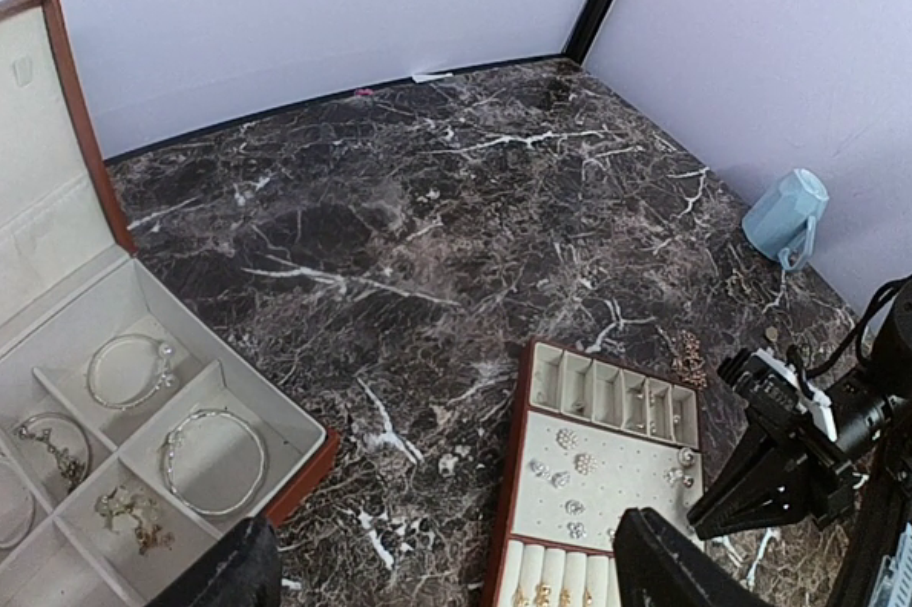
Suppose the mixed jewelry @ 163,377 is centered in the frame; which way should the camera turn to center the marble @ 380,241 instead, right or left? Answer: right
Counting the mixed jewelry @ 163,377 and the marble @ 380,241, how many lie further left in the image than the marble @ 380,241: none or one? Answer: one
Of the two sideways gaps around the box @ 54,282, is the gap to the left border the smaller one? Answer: yes
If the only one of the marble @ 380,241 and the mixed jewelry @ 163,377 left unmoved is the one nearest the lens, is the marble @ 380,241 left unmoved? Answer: no
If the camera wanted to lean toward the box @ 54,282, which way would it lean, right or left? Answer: left
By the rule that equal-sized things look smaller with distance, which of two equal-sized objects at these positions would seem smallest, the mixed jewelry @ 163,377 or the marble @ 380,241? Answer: the marble
